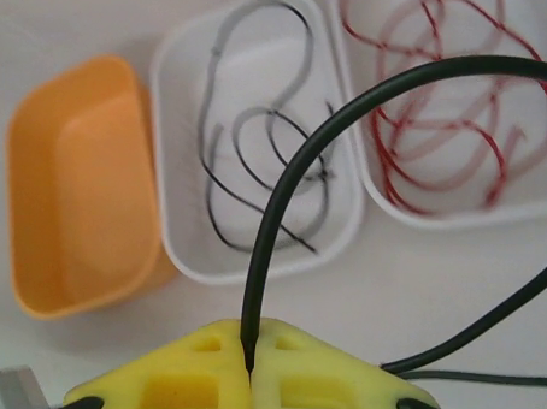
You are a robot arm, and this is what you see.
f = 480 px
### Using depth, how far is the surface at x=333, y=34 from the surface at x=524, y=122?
About 16.2 cm.

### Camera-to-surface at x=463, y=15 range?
About 40.5 cm.

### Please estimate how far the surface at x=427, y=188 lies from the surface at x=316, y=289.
About 12.0 cm.

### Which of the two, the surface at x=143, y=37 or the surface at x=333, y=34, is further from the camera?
The surface at x=143, y=37.

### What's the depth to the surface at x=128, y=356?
About 43.7 cm.

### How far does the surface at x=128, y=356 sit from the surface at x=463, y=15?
About 42.6 cm.

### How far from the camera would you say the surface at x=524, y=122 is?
About 37.1 cm.

